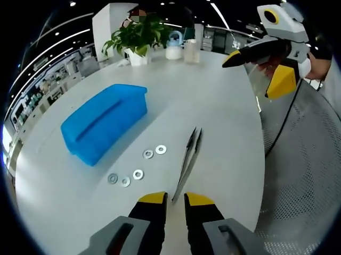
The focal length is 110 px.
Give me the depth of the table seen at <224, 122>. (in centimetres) 20.5 cm
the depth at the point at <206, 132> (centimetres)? 18.8 cm
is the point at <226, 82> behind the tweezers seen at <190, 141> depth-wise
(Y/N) Y
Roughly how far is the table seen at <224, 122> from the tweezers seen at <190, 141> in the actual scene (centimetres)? 8.6 cm
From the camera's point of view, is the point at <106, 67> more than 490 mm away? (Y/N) Y
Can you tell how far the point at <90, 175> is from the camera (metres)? 0.136 m
